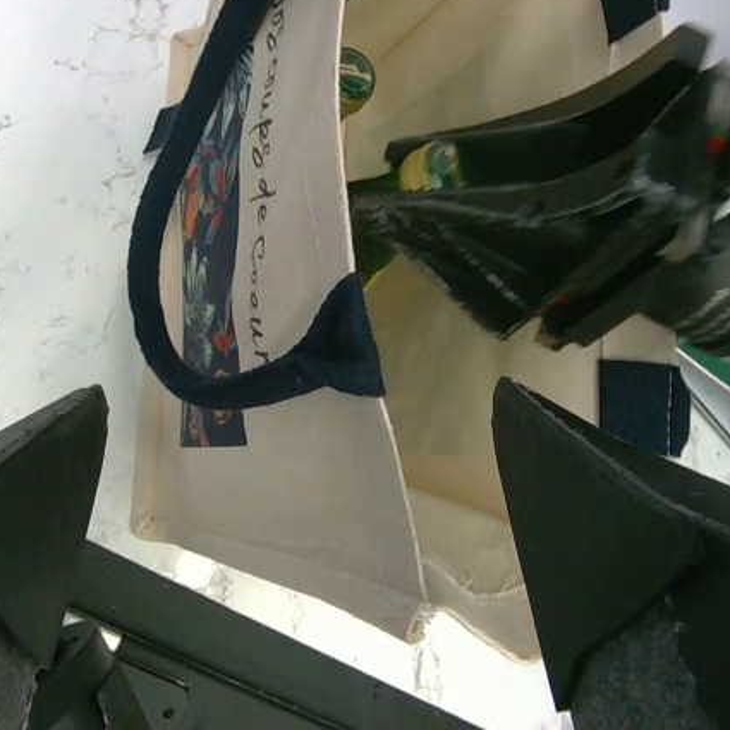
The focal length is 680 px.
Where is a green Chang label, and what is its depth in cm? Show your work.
Position in the image: (356, 73)
Opposite edges: (358, 52), (358, 109)
Size in the image = 109 − 52 = 57 px
Actual size ≈ 2.5 cm
Depth = focal length × actual size / size in the image = 680 × 2.5 / 57 = 29.8 cm
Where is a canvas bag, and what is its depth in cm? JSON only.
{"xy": [356, 498], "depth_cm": 20.6}
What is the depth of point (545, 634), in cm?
11.8
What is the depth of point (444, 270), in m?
0.268
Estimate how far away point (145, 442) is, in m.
0.411
